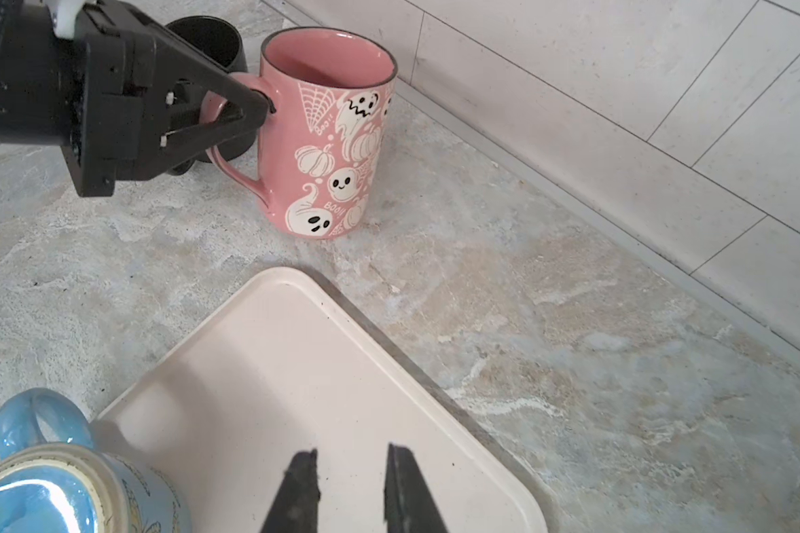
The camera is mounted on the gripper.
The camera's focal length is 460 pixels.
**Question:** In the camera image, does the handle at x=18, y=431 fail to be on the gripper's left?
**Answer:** no

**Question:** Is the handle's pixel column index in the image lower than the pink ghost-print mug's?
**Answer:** yes

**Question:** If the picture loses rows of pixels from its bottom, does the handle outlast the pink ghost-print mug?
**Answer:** no

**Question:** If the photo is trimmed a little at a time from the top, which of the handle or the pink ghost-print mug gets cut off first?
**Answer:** the pink ghost-print mug

